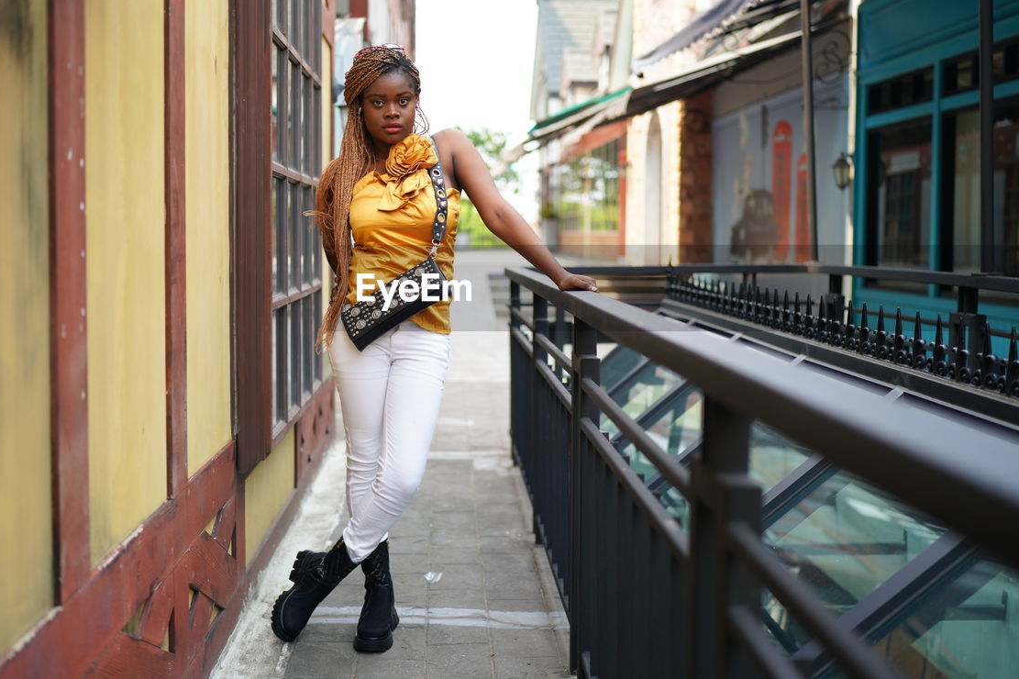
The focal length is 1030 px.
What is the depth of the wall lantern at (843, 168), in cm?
1033.6
